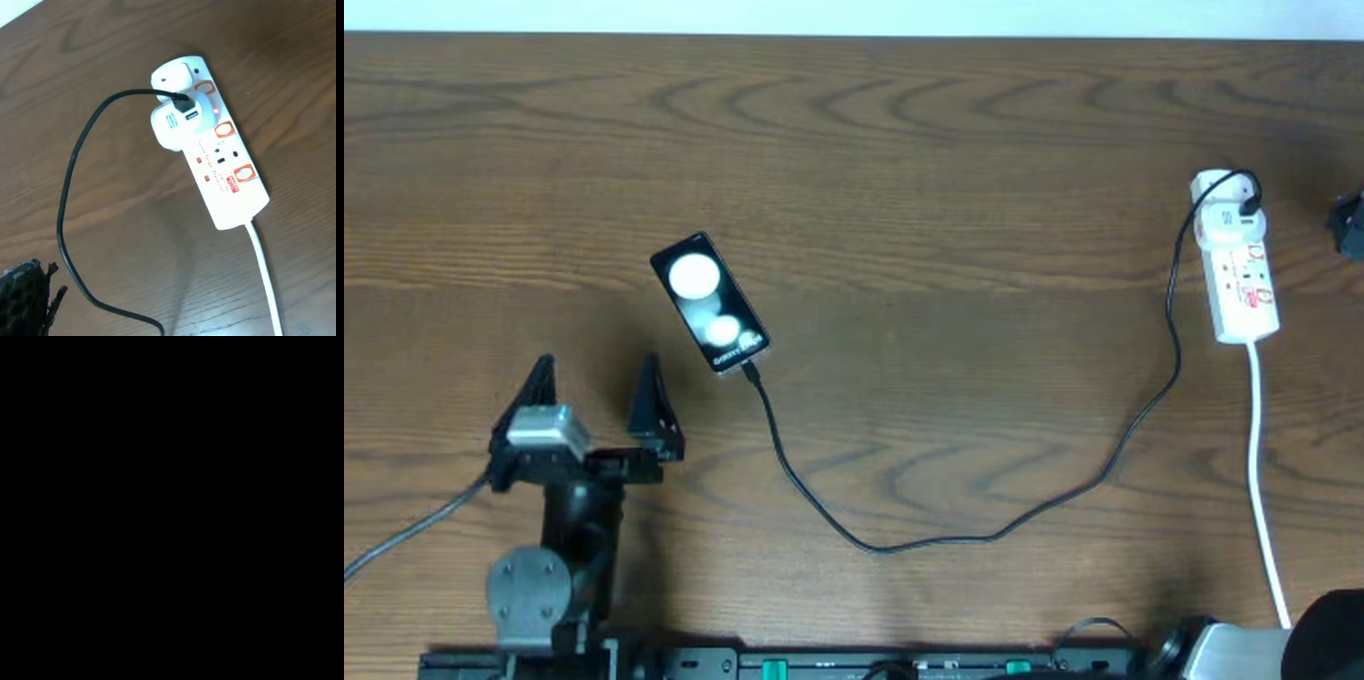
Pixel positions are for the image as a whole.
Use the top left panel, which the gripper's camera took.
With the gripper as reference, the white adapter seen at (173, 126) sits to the left.
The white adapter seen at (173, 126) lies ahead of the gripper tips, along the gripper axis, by 24 cm.
